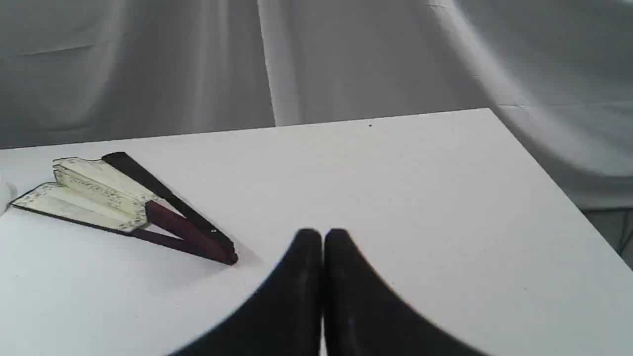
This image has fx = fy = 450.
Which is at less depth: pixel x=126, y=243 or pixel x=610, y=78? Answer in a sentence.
In the comparison between pixel x=126, y=243 and pixel x=610, y=78, the closer to the camera is pixel x=126, y=243.

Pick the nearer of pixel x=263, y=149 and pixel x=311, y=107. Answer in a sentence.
In the depth comparison of pixel x=263, y=149 and pixel x=311, y=107, the closer one is pixel x=263, y=149.

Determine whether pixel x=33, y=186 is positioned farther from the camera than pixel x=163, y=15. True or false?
false

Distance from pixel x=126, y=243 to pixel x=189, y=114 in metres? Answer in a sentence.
The 3D distance between pixel x=189, y=114 and pixel x=126, y=243 comes to 1.00 m.

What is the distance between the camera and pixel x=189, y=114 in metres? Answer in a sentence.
In this image, the depth of pixel x=189, y=114 is roughly 1.43 m.

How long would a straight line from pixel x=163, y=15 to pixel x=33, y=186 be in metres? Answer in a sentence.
The distance separating pixel x=163, y=15 and pixel x=33, y=186 is roughly 0.83 m.

